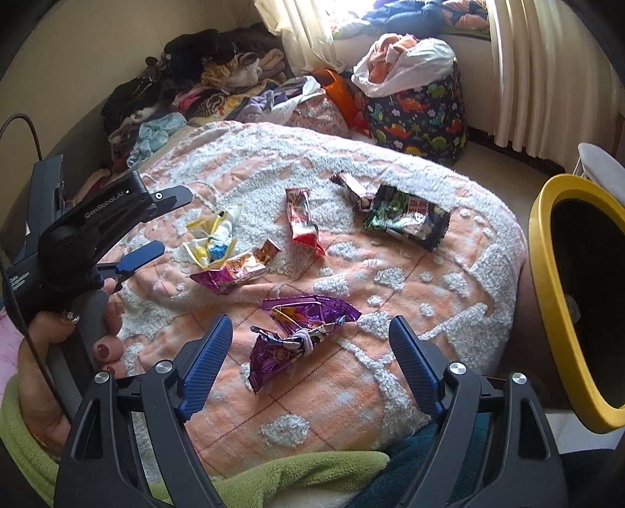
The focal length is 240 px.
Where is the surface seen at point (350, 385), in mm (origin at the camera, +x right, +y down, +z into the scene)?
(25, 82, 135)

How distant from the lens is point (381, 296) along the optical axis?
0.166m

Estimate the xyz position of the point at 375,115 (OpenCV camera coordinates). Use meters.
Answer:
(0.305, -0.665, 0.968)

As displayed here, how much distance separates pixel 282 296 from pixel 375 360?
3.26 inches

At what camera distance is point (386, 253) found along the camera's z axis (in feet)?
0.606

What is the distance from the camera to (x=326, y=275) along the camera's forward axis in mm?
189

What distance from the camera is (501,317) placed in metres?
0.151

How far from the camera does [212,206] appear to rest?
0.981 ft

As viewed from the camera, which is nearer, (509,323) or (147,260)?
(509,323)

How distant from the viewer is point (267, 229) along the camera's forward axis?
24.3cm

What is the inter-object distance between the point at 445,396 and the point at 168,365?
100 millimetres

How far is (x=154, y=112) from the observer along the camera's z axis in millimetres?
1096

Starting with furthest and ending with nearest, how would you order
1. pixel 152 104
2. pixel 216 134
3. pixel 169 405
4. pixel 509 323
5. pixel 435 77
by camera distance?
pixel 152 104
pixel 435 77
pixel 216 134
pixel 509 323
pixel 169 405

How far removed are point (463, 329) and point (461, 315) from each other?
0.010m

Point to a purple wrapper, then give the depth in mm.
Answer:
(301, 340), 136 mm

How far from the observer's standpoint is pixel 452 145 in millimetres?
876

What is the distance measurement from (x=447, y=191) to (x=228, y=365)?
0.259 m

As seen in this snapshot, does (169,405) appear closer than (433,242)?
Yes

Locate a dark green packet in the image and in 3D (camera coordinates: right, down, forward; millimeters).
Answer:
(406, 219), at (81, -31, 190)
